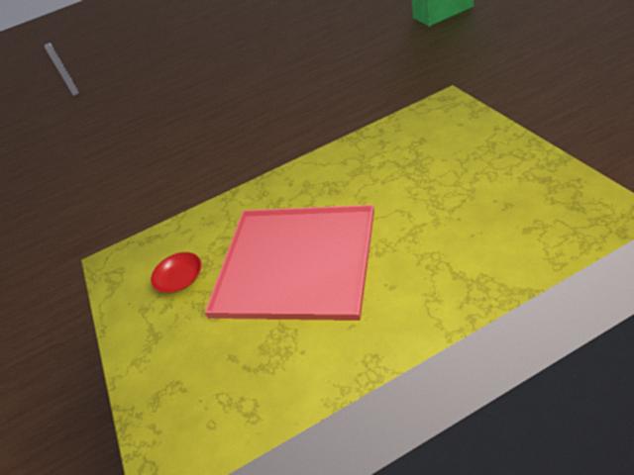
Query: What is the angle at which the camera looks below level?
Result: 44 deg
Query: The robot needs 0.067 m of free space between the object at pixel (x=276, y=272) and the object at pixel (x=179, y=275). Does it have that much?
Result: no
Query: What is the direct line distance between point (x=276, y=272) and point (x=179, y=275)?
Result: 0.169 m
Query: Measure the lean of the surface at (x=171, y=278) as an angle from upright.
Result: 89 deg
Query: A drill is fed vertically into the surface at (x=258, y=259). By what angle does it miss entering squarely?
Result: 0 deg
